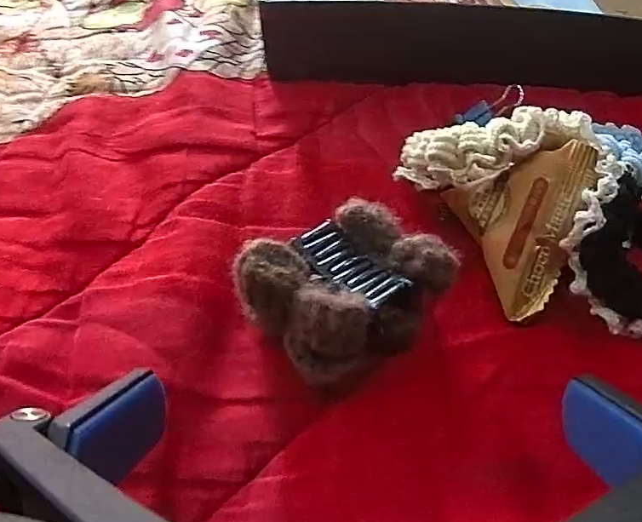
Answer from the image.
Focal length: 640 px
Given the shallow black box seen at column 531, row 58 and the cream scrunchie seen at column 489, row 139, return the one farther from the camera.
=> The shallow black box
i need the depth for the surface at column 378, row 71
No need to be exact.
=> Approximately 28 cm
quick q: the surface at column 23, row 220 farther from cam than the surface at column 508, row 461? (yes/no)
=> Yes
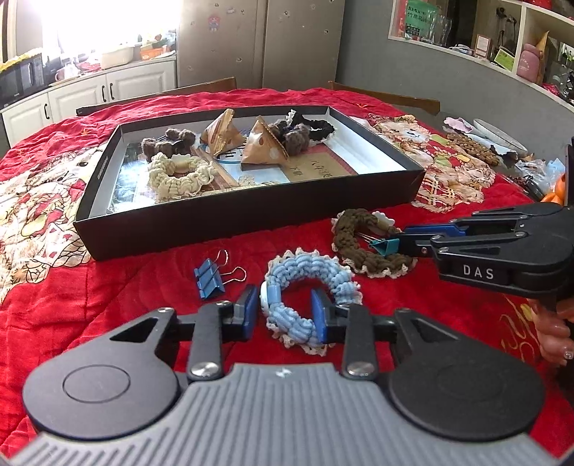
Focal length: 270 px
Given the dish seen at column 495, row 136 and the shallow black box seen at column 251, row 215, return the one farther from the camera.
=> The dish
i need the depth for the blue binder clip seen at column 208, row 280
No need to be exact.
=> Approximately 17 cm
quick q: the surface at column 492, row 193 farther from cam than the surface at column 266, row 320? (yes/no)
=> Yes
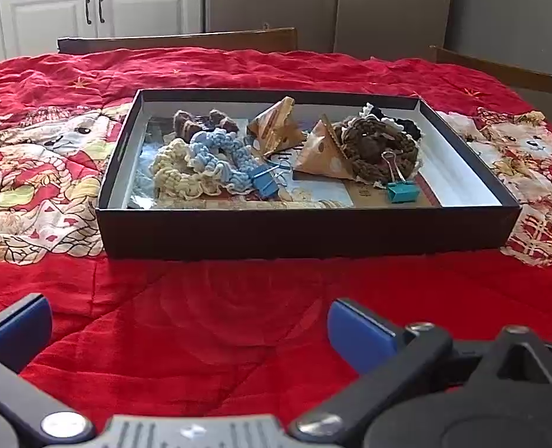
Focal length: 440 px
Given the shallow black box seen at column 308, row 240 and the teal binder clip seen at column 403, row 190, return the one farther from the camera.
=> The teal binder clip
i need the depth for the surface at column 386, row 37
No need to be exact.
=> Approximately 147 cm
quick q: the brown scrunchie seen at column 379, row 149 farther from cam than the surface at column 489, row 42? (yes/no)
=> No
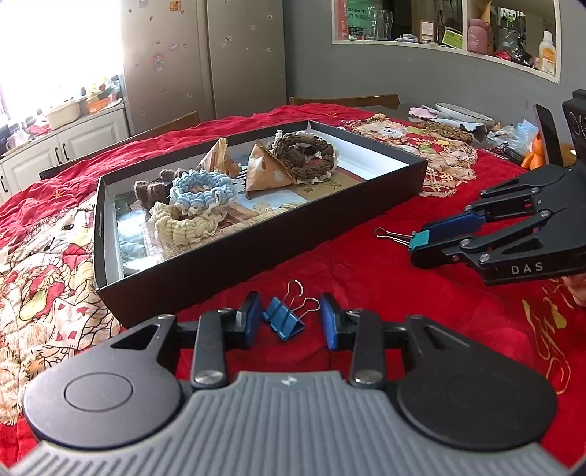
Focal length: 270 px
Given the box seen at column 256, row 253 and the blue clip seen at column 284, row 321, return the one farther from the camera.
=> The box
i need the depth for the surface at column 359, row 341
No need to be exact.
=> Approximately 8 cm
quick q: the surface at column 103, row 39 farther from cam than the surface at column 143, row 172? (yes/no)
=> Yes
